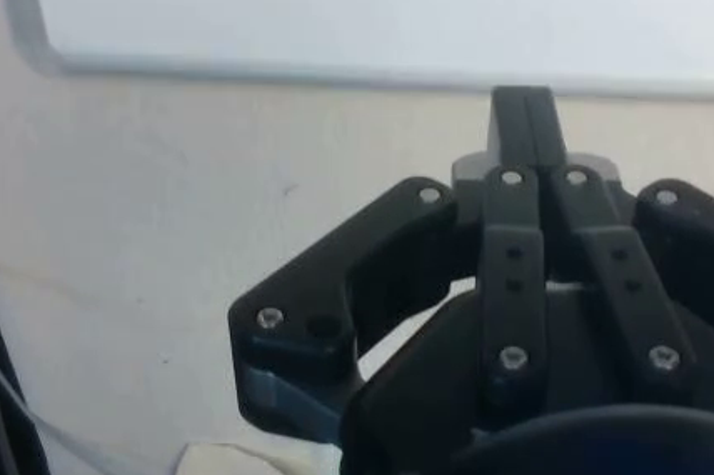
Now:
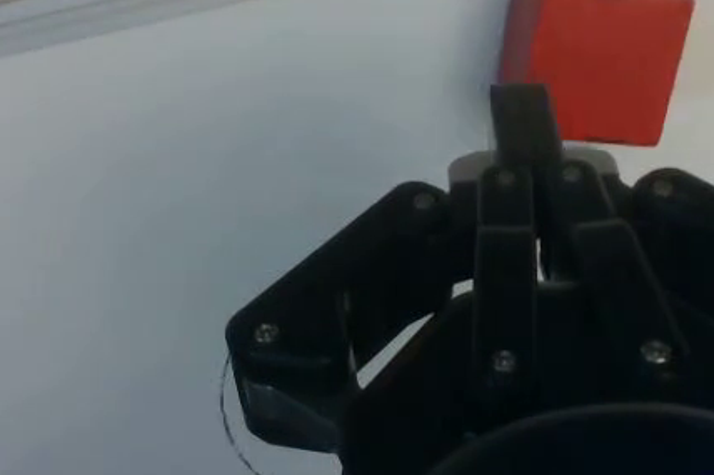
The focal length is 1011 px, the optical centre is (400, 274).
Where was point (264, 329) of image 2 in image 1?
moved
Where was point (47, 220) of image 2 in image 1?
out of view
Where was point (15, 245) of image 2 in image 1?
out of view
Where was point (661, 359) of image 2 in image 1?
moved
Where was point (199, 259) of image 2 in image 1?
out of view
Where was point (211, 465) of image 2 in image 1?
out of view
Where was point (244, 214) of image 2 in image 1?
out of view
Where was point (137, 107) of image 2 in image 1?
out of view
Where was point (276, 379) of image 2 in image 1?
moved
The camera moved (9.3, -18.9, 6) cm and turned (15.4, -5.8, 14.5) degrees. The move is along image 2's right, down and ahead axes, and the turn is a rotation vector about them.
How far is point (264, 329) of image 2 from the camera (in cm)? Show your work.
Same point in image 1: it moved, so can't triangulate
Estimated depth ≈ 16.1 cm
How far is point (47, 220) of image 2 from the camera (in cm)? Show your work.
Same point in image 1: out of view, so can't triangulate
Estimated depth ≈ 38.7 cm
